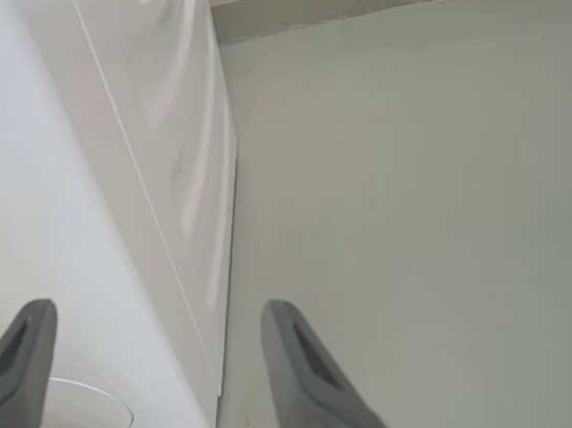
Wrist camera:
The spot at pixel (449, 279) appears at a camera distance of 49.5 centimeters.
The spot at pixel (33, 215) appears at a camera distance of 20.6 centimeters.
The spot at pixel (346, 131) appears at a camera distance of 66.0 centimeters.
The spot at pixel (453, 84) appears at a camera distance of 69.5 centimeters.
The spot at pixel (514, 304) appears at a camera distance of 47.1 centimeters.
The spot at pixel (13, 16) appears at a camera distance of 15.4 centimeters.
